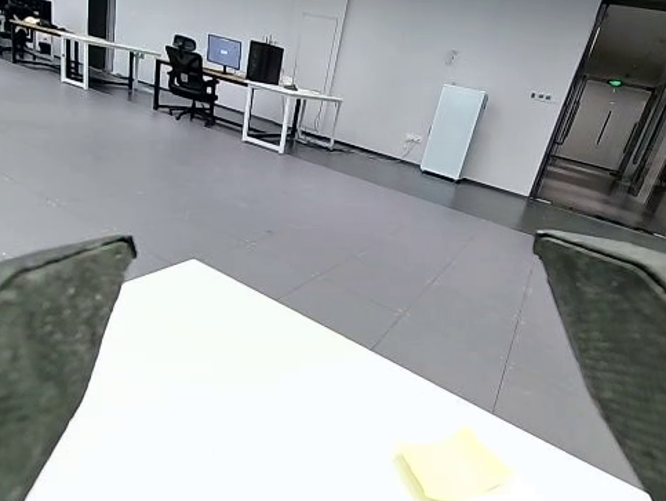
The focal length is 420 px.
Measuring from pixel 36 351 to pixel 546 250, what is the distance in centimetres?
9.6

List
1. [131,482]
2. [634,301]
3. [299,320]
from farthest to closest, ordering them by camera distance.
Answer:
[299,320] > [131,482] > [634,301]

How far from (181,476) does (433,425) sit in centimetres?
21.4

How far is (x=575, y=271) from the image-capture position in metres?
0.078

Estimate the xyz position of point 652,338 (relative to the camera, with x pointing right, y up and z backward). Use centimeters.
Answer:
(4.8, -1.3, -6.0)

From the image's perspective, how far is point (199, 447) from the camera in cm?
32.7

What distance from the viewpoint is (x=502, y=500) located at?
0.327 meters

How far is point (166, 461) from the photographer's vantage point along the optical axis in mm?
312

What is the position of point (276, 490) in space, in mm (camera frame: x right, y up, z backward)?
(-39, -169, -306)

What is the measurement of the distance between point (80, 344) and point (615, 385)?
0.317 feet

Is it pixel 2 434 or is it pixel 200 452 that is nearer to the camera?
pixel 2 434

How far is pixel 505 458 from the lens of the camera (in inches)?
14.41

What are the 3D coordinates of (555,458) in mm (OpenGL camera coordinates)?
(202, -189, -375)

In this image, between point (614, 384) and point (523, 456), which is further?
point (523, 456)

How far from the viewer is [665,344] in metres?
0.058

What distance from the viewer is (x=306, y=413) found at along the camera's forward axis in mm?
377

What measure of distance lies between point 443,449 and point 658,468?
333 mm

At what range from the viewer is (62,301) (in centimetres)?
7.7

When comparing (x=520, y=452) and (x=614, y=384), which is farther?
(x=520, y=452)

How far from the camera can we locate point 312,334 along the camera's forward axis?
0.497 metres

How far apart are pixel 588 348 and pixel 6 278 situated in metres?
0.098

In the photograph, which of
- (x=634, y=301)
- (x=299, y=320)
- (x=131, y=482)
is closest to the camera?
(x=634, y=301)

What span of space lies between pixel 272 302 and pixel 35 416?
1.566 feet
